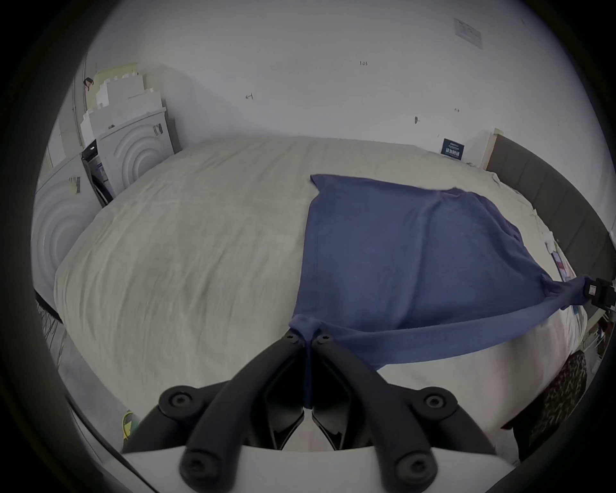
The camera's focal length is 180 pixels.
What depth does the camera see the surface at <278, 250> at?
277 millimetres
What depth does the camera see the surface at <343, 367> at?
67 millimetres
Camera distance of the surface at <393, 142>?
892 millimetres
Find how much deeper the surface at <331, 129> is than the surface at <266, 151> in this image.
264 millimetres
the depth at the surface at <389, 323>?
184 millimetres
